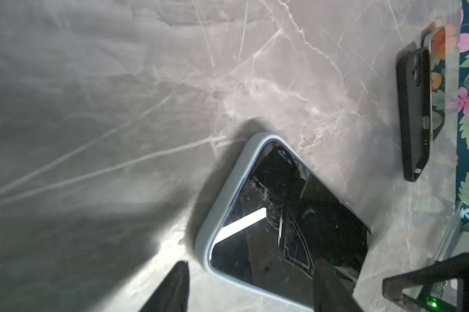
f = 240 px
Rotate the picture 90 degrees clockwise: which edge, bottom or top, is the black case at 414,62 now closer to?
Bottom.
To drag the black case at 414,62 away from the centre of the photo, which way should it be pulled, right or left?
Right.
